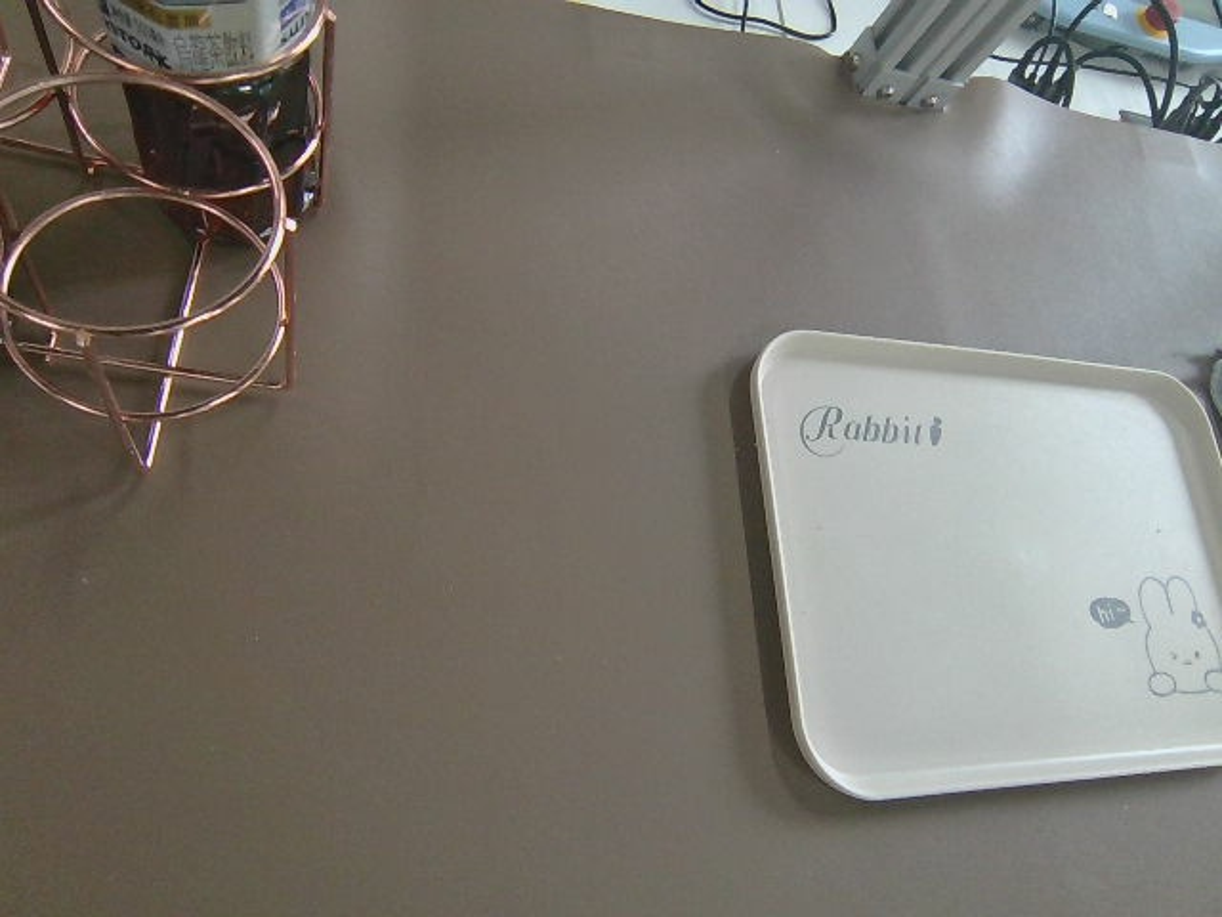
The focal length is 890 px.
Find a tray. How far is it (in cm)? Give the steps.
Position in the image: (953, 633)
Opposite edges: (981, 350), (981, 789)
Size in the image = 789 - 350 = 439 px
Real size ≈ 22.7 cm
Depth = focal length * real size / size in the image = 890 * 22.7 / 439 = 46.0 cm
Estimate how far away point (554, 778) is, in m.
0.342
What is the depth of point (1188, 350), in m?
0.559
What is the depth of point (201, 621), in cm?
31.9
